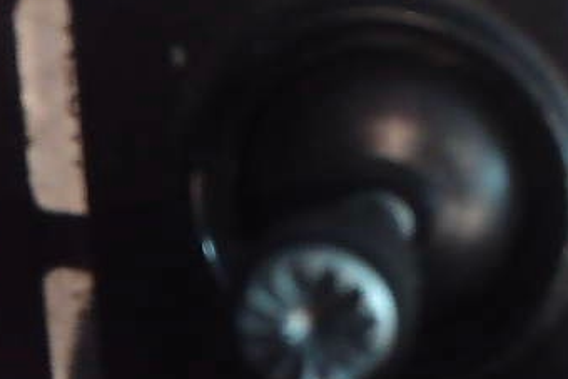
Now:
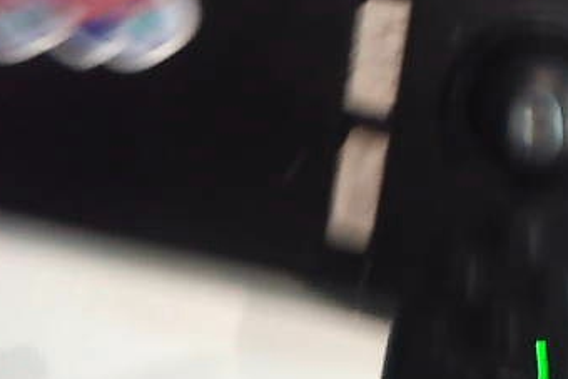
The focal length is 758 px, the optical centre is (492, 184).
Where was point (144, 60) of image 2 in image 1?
out of view
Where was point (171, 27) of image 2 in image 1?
out of view
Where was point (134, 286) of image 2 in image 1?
out of view
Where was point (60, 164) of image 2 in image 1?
out of view
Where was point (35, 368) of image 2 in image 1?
out of view
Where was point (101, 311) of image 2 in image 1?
out of view
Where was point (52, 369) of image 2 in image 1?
out of view
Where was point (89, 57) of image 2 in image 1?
out of view
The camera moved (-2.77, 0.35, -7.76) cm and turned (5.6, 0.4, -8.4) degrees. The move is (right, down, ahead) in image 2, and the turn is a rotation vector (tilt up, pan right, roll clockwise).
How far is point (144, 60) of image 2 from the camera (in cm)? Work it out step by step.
Same point in image 1: out of view, so can't triangulate
Depth by eye: about 15.1 cm
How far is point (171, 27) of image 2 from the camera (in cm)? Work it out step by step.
Same point in image 1: out of view, so can't triangulate
Depth by eye: about 14.9 cm
